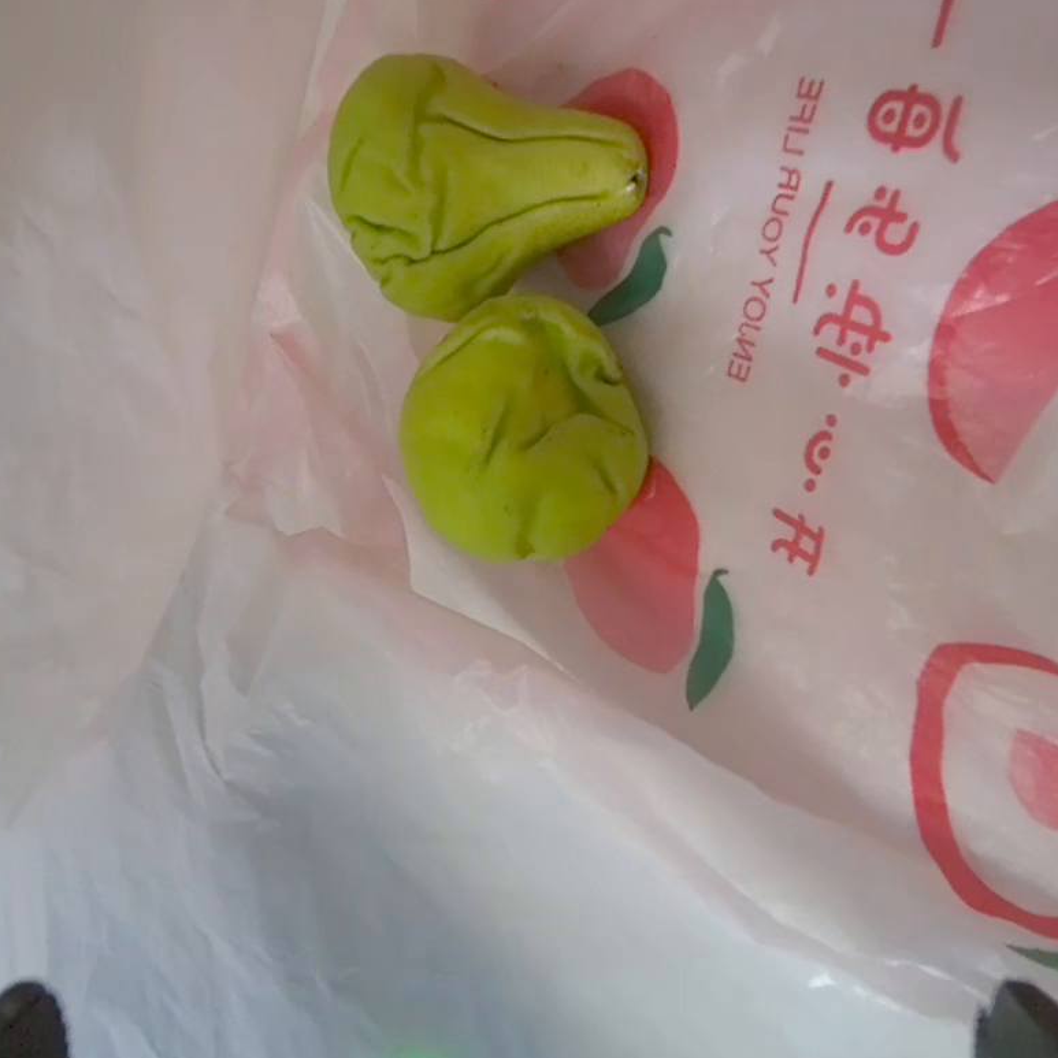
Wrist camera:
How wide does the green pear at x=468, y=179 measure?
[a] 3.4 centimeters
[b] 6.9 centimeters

b

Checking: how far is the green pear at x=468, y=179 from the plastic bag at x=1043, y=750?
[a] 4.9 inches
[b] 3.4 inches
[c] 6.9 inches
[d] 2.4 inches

c

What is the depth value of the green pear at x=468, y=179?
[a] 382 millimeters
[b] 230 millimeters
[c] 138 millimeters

b

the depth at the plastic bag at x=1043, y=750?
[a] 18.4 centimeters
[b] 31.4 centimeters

a

